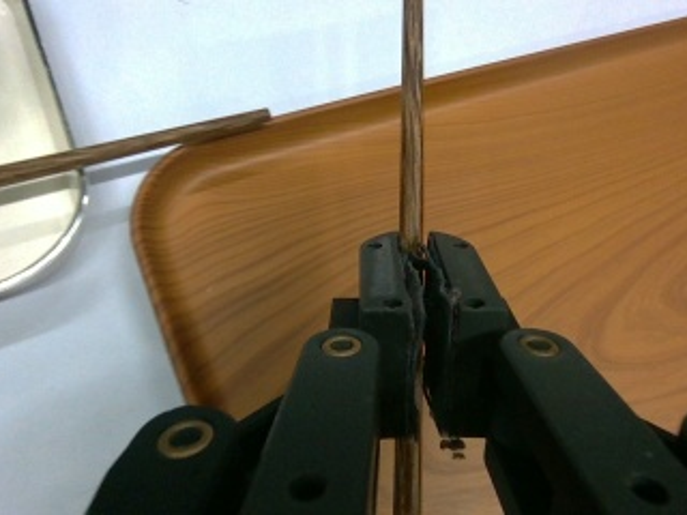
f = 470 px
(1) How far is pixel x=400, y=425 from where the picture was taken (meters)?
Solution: 0.082
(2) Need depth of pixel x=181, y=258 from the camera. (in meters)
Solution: 0.156
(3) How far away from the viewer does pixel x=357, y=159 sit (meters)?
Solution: 0.182
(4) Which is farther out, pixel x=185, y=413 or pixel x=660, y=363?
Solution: pixel x=660, y=363
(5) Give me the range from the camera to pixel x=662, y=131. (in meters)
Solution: 0.213
